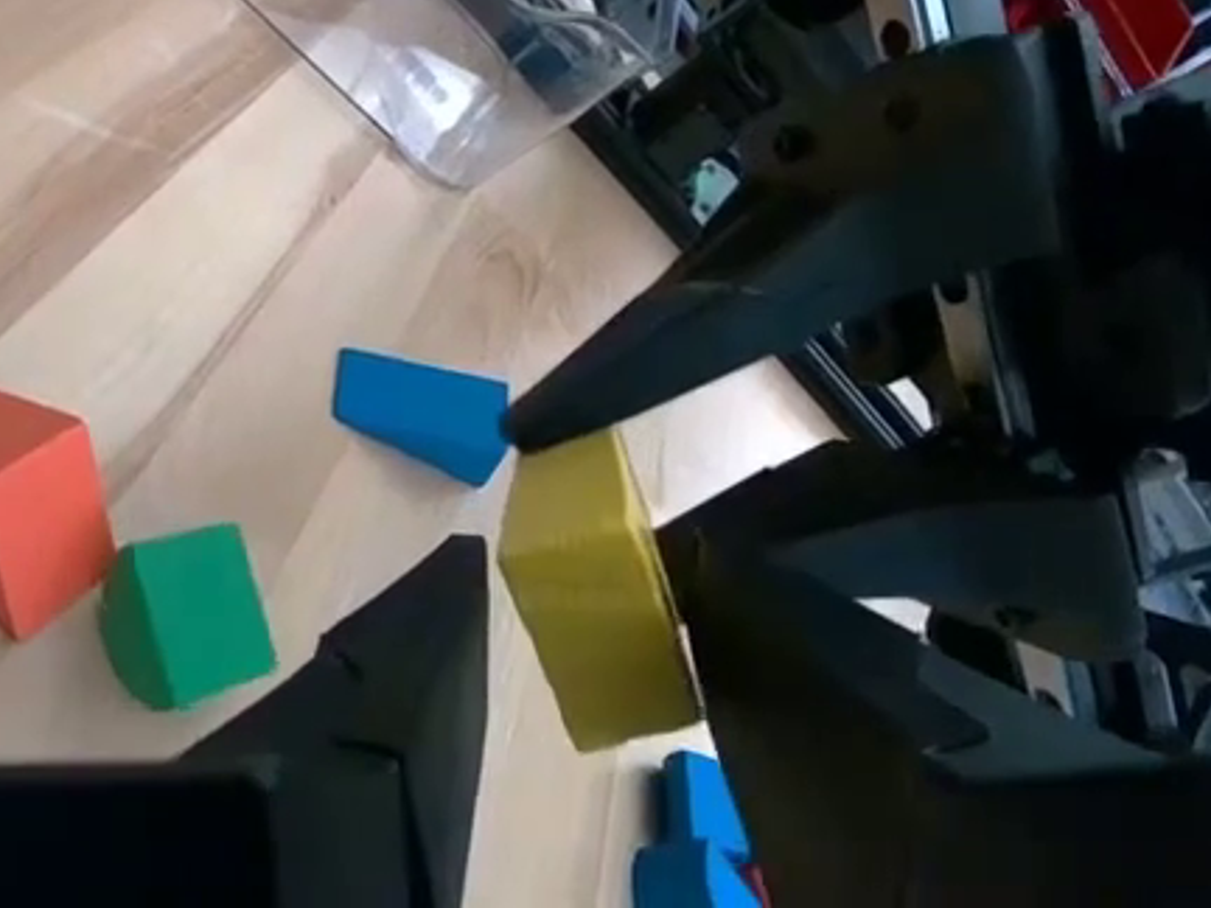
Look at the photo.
Using a camera frame where z increases straight out from the lens, is the z value of the small green block at (186, 626) larger than that of the yellow block at (578, 539)? -> Yes.
Counting items across the picture from one side, which side, right or left, should you count from for the yellow block at (578, 539) to be counted after the small green block at (186, 626)? -> Left.
For the small green block at (186, 626) to come late in a sideways sweep across the picture, which side should the sweep start on, left or right? -> Right.
Moving the yellow block at (578, 539) and the small green block at (186, 626) only sideways so that one eclipses the other as seen from the camera, which gets eclipsed, the yellow block at (578, 539) or the small green block at (186, 626)? -> The small green block.
